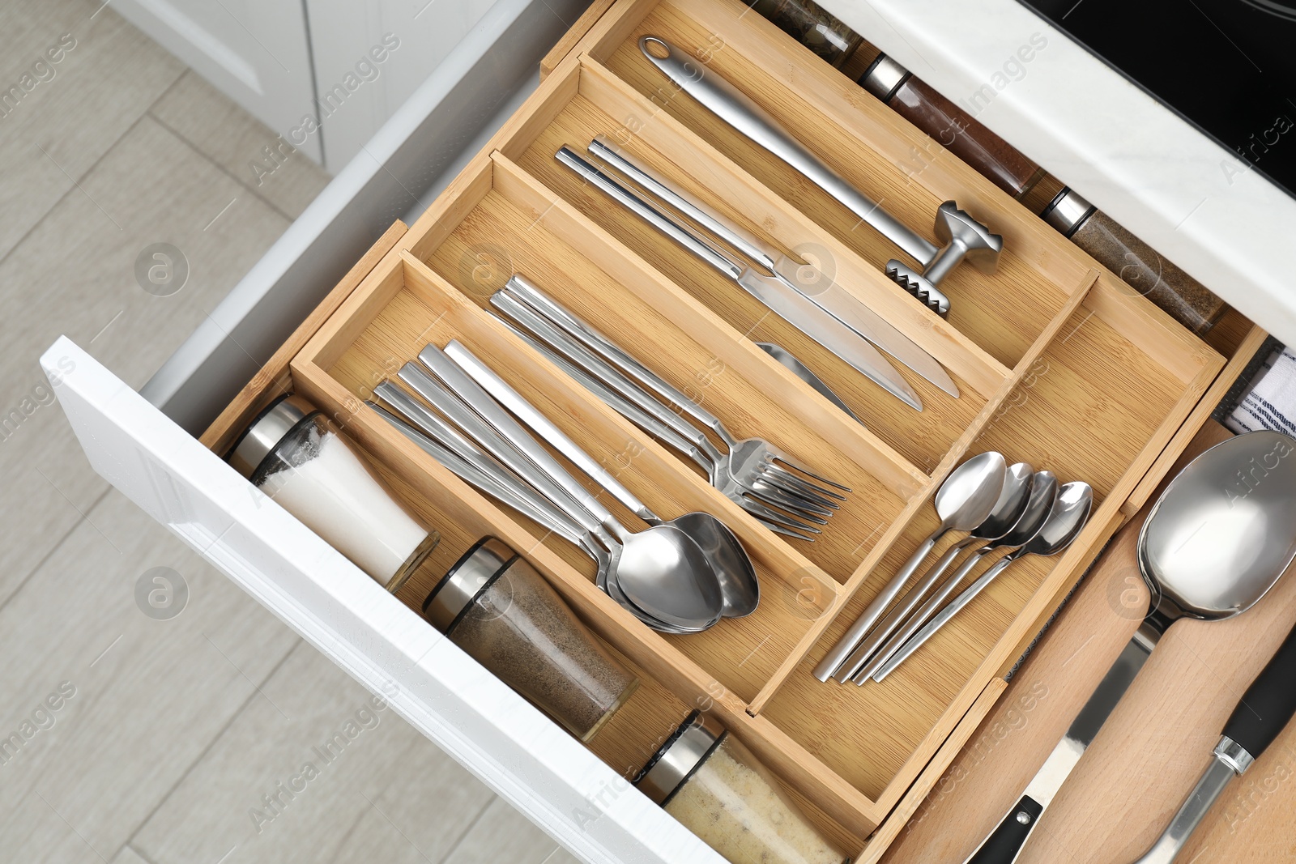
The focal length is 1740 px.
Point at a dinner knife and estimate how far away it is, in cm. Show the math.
Pixel: (782, 267)
Edges: (593, 140), (958, 389)
Size in the image = sqrt((958 - 593)**2 + (389 - 140)**2) = 442 px
True size ~ 22.3 cm
Depth = focal length * true size / size in the image = 1740 * 22.3 / 442 = 87.8 cm
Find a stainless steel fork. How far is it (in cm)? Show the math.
Pixel: (632, 380)
Edges: (502, 289), (823, 520)
Size in the image = sqrt((823 - 502)**2 + (520 - 289)**2) = 395 px
True size ~ 19.6 cm
Depth = focal length * true size / size in the image = 1740 * 19.6 / 395 = 86.3 cm
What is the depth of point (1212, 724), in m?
0.814
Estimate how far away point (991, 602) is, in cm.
86.5
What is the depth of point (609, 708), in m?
0.832
